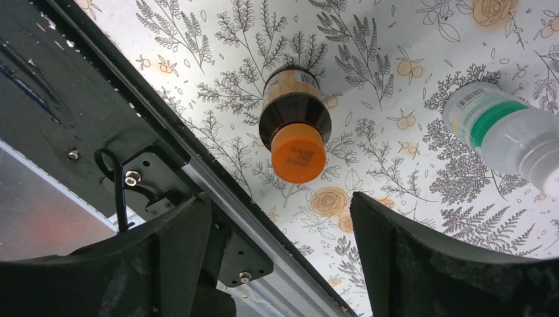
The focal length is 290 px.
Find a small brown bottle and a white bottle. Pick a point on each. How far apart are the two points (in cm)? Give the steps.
Small brown bottle: at (296, 121), depth ≈ 15.2 cm
White bottle: at (509, 130), depth ≈ 17.4 cm
Gap in the image plane ≈ 13.3 cm
Depth gap = 17.4 - 15.2 = 2.2 cm
Distance = √(gap in the image plane² + depth gap²) = √(13.3² + 2.2²) = 13.5 cm
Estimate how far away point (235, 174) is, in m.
0.271
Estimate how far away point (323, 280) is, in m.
0.365
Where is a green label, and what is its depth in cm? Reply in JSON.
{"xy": [509, 107], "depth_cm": 18.4}
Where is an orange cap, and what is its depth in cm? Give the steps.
Position in the image: (297, 143)
Edges: (298, 123), (298, 183)
Size in the image = 183 - 123 = 60 px
Physical size ≈ 3.1 cm
Depth = focal length × physical size / size in the image = 290 × 3.1 / 60 = 15.0 cm
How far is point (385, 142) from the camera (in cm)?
25.3
